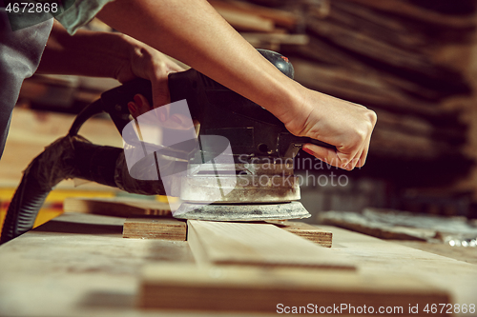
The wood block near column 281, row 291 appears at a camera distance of 454 mm.
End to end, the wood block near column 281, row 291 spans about 270 mm.
